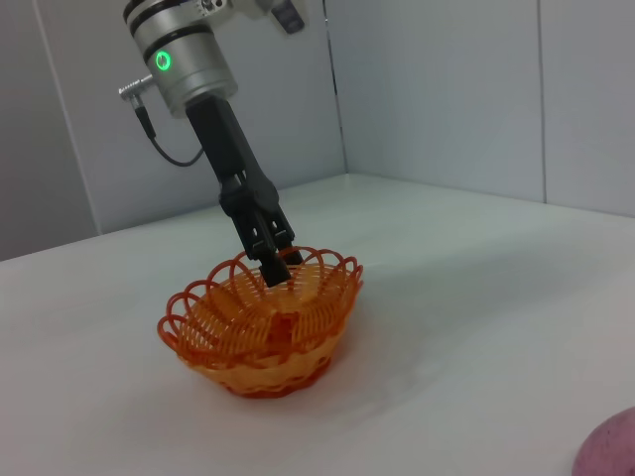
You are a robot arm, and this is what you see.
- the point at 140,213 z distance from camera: 0.843 metres
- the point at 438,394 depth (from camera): 0.331 metres
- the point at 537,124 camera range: 0.628 metres
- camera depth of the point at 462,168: 0.742 metres
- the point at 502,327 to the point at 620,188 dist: 0.257 metres
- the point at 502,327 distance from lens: 0.394 metres
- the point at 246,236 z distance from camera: 0.398 metres
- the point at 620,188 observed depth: 0.566 metres
